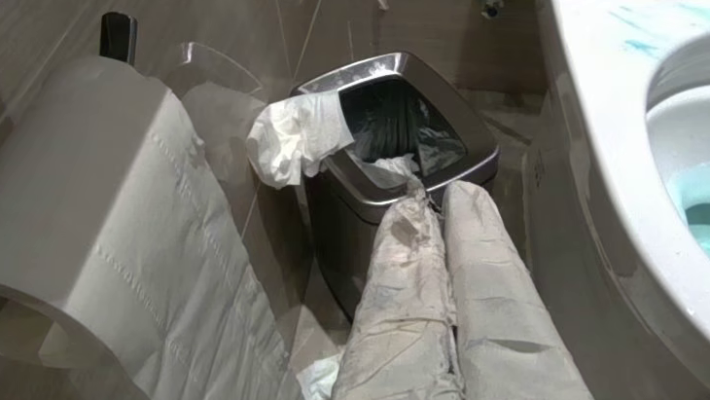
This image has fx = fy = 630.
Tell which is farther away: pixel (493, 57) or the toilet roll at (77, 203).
My answer is pixel (493, 57).

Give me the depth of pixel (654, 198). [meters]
Its depth is about 0.452 m.

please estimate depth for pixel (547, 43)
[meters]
That's 0.626 m.

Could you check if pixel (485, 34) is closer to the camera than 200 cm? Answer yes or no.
Yes.

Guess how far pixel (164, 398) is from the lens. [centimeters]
Looks like 25.8 cm.

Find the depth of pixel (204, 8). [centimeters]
It's 50.0 cm away.

